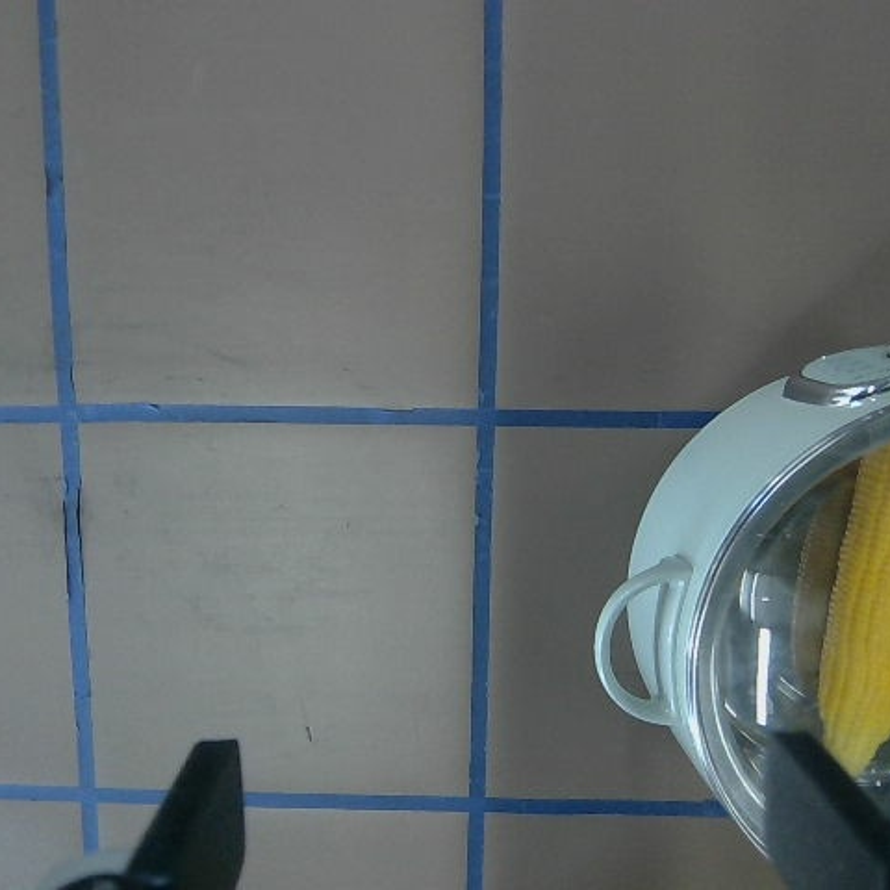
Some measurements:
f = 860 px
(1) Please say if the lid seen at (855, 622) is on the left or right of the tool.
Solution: right
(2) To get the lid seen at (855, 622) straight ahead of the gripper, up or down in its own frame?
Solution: down
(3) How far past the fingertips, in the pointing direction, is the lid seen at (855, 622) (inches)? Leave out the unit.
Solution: 9.7
